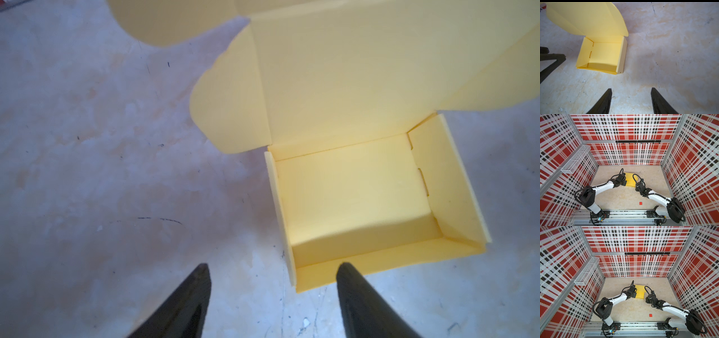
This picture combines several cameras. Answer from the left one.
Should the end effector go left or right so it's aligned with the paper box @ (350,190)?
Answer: Right
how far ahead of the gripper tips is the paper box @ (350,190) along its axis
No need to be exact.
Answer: 4 in
